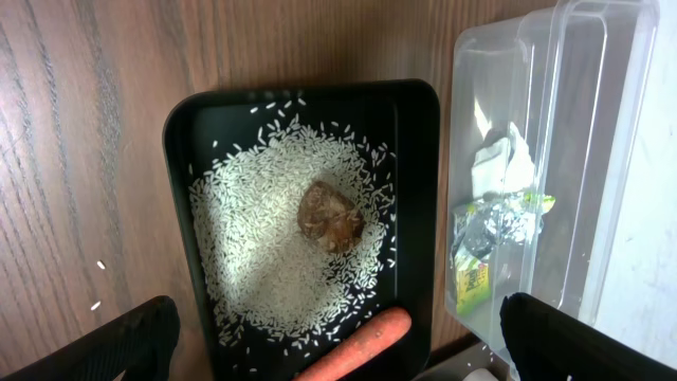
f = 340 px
**Which one's nearer, the spot at 67,40 or the spot at 326,252? Format: JSON**
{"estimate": "spot at 67,40"}

**is the spot at 131,197 behind the spot at 423,235 depth-wise
Format: JSON**
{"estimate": false}

**what depth is the spot at 258,130 at
I need it in centimetres. A rough figure will do. Format: JSON**
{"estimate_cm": 23}

**What distance separates the spot at 324,243 from the camera (centimetres)? A rough figure will do. Format: JSON**
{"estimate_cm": 26}

**How distant is the spot at 423,235 from the spot at 324,243 (centimetres)? A rough figure will do. Format: JSON**
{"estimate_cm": 9}

**Estimate how far from the lens the spot at 15,314 is. I need it in centimetres. A rough figure will do. Format: JSON**
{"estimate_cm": 19}

